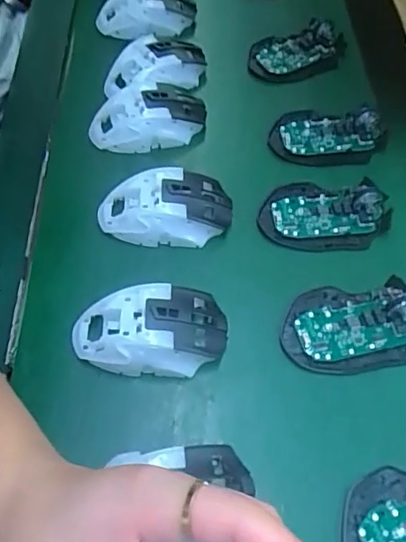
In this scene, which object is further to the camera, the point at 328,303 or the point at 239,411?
the point at 328,303

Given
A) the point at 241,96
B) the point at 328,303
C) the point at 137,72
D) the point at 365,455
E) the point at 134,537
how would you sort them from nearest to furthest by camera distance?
the point at 134,537, the point at 365,455, the point at 328,303, the point at 137,72, the point at 241,96

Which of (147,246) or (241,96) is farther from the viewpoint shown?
(241,96)

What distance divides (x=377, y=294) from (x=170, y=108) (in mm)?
261

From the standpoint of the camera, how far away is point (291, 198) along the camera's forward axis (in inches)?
19.59

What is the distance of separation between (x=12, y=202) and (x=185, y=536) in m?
0.370

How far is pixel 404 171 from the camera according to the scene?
0.529m

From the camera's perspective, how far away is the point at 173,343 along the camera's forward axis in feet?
1.301

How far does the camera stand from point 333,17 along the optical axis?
0.619 meters

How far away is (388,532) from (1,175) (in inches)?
17.09

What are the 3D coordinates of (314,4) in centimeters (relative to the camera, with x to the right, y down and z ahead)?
(13.9, -33.1, 67.0)

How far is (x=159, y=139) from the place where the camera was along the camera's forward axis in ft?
1.727

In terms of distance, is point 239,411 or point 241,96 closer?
point 239,411

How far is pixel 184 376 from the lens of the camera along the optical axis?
0.410 metres

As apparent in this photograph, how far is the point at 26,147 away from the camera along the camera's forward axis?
539 mm

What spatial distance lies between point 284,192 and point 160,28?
26.7cm

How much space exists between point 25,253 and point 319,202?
0.268m

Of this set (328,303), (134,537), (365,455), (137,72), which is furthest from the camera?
(137,72)

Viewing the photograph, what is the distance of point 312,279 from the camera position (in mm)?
461

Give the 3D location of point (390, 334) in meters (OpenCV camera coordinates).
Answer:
(0.149, 0.050, 0.431)

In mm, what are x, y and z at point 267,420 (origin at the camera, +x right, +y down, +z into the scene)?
(47, 110, 398)

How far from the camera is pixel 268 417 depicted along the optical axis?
15.70 inches

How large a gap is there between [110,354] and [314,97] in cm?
35.9
